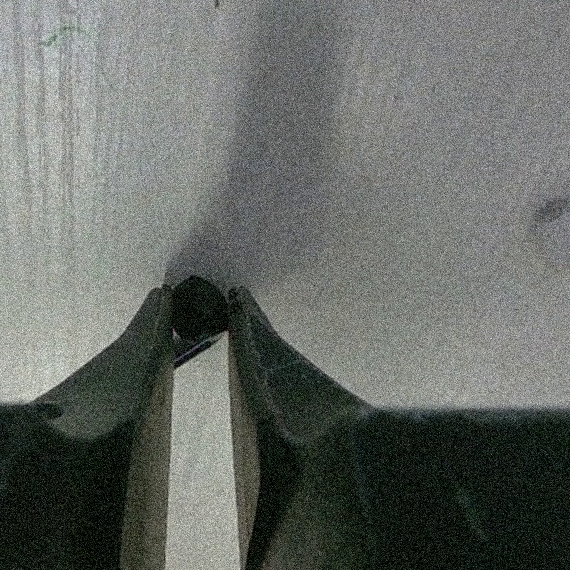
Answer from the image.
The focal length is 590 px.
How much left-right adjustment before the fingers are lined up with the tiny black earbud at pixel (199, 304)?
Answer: Left 0.1 cm.
